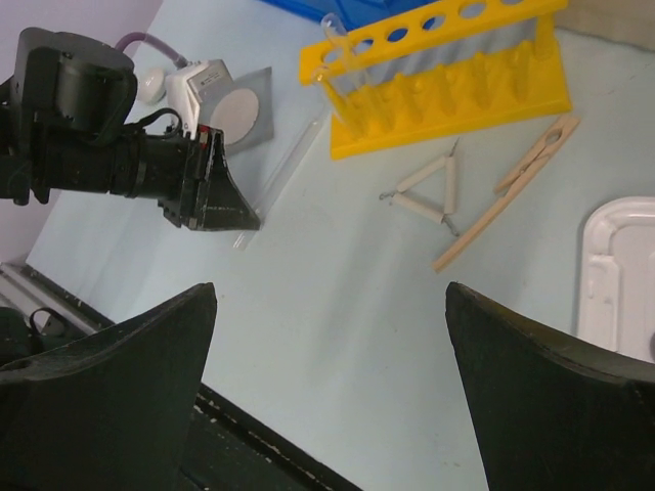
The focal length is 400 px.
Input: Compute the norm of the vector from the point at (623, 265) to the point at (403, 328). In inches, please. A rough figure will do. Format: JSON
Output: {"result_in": 7}
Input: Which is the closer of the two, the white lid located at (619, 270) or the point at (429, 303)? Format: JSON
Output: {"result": "white lid located at (619, 270)"}
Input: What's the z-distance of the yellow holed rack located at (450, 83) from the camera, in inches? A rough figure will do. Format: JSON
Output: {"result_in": 16}
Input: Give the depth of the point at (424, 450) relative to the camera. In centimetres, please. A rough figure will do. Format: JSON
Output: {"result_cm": 32}
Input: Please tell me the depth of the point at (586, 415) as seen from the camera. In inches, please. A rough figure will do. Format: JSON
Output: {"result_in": 3}
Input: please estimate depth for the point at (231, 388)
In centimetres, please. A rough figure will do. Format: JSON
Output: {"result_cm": 42}
